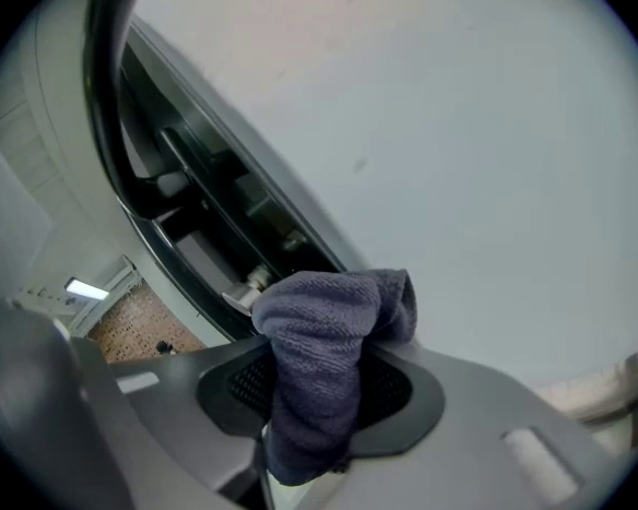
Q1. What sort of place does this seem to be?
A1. It looks like an indoor room with pale walls and a brownish, speckled or tiled floor.

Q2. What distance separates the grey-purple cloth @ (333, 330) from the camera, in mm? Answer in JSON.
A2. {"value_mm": 68}

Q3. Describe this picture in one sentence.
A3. A gripper holds a bunched-up dark cloth against a pale surface, next to a dark opening with a curved black bar, with part of a room visible at the left.

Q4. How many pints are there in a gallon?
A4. There are eight pints in a gallon.

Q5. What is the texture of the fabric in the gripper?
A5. Ribbed and fuzzy, like towelling

